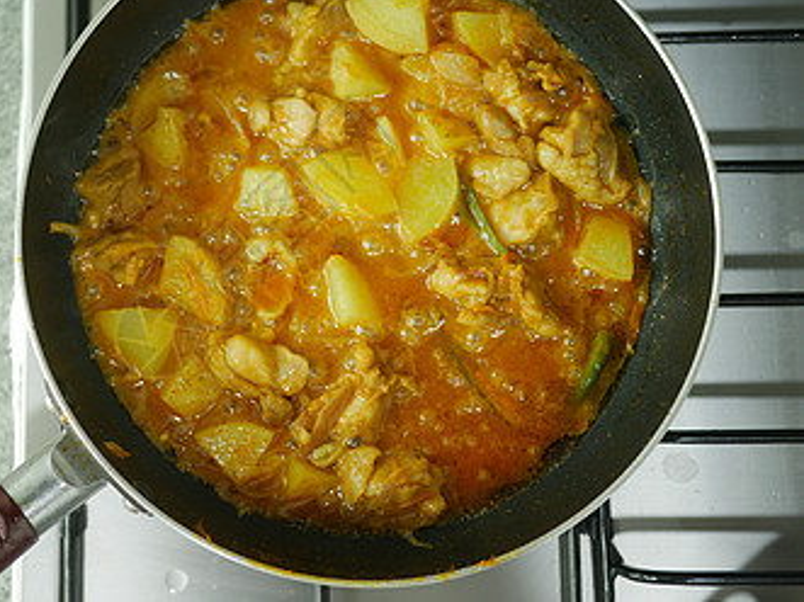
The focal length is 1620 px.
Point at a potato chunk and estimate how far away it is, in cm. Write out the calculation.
Position in the image: (350, 185)
Opposite edges: (304, 163), (397, 209)
Span in pixels = √((397 − 304)² + (209 − 163)²) = 104 px
Actual span ≈ 4.3 cm
Depth = focal length × actual span / span in pixels = 1620 × 4.3 / 104 = 67.0 cm
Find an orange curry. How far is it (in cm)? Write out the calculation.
Position in the image: (360, 248)
Opposite edges: (88, 326), (637, 171)
Span in pixels = √((637 − 88)² + (326 − 171)²) = 570 px
Actual span ≈ 23.7 cm
Depth = focal length × actual span / span in pixels = 1620 × 23.7 / 570 = 67.4 cm
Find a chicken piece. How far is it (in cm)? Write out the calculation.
Position in the image: (586, 154)
Opposite edges: (569, 112), (608, 202)
Span in pixels = √((608 − 569)² + (202 − 112)²) = 98 px
Actual span ≈ 4.0 cm
Depth = focal length × actual span / span in pixels = 1620 × 4.0 / 98 = 66.1 cm
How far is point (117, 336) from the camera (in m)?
0.678
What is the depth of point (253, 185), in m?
0.675
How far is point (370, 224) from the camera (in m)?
0.674
